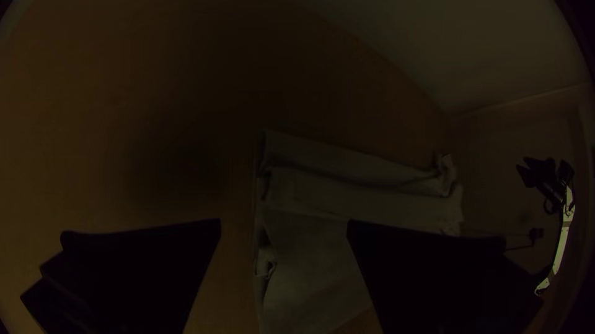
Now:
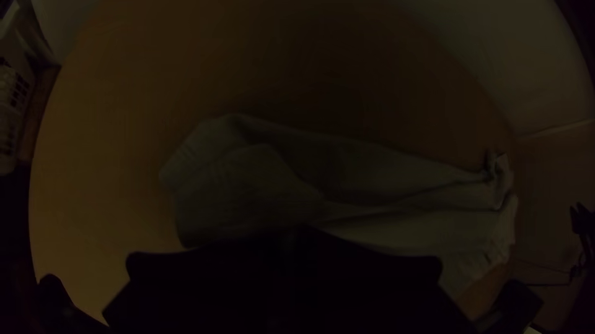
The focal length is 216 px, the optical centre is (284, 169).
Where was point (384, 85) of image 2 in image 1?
[256, 92]
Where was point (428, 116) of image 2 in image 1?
[319, 117]
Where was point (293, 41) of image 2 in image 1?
[149, 63]
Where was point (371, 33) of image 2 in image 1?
[251, 33]
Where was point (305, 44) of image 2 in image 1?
[162, 64]
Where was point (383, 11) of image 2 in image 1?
[276, 5]
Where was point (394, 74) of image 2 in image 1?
[273, 76]
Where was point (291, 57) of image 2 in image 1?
[144, 83]
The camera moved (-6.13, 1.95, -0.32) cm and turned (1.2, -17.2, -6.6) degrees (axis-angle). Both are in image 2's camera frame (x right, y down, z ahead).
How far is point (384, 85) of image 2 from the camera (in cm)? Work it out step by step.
Same point in image 1: (256, 92)
Lens distortion: too large to triangulate
Estimated depth ~ 18.6 cm
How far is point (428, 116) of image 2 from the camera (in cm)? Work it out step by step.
Same point in image 1: (319, 117)
Lens distortion: too large to triangulate
Estimated depth ~ 20.5 cm
